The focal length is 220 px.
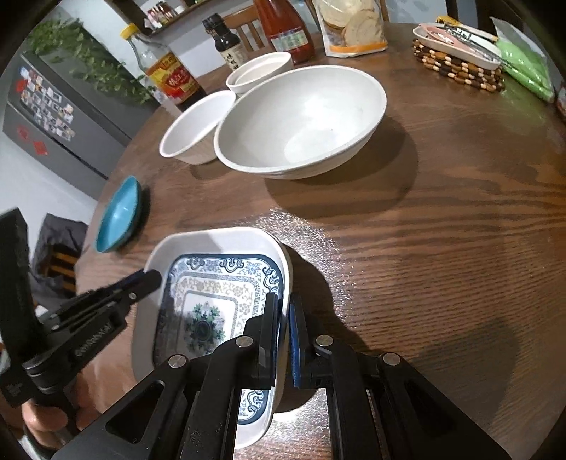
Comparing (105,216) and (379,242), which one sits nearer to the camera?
(379,242)

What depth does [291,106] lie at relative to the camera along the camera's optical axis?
189 mm

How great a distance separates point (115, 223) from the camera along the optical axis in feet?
1.002

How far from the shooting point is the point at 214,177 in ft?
0.772

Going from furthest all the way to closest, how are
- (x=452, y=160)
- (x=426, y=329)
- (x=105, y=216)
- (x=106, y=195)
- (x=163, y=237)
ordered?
(x=106, y=195) → (x=105, y=216) → (x=163, y=237) → (x=452, y=160) → (x=426, y=329)

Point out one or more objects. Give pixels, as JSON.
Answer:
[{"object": "grey fridge", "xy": [53, 109]}]

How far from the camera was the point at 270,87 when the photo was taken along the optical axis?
17.9cm

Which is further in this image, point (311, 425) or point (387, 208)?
point (387, 208)

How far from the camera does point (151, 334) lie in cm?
16.8

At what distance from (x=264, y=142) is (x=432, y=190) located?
0.155 m

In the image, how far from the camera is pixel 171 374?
0.059 m

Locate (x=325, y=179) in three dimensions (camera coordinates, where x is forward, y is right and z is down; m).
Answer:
(0.176, 0.038, -0.053)

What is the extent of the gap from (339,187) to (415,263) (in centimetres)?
8.4

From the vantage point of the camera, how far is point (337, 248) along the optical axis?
0.151m

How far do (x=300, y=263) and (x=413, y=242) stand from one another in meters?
0.084

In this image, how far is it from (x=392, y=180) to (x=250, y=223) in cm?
12.5

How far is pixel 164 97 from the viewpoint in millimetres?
1059

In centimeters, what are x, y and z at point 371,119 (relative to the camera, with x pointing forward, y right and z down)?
(13.4, 6.8, -9.2)
